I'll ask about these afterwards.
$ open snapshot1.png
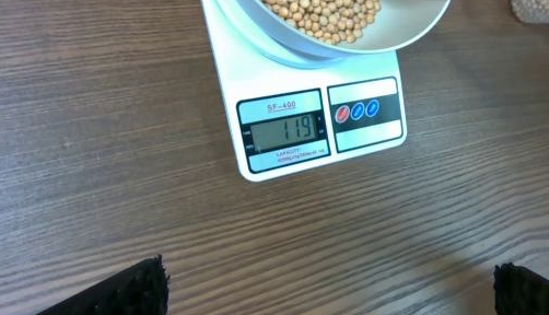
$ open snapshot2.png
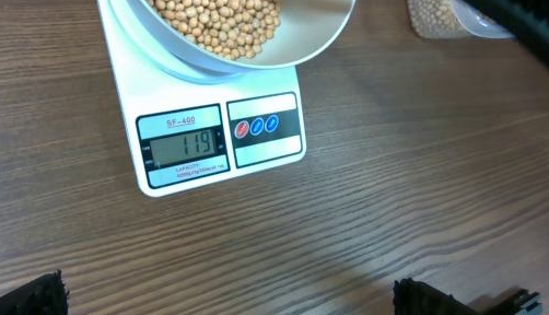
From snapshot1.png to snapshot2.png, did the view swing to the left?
no
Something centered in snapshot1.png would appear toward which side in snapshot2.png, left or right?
left
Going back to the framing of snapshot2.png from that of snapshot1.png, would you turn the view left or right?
right
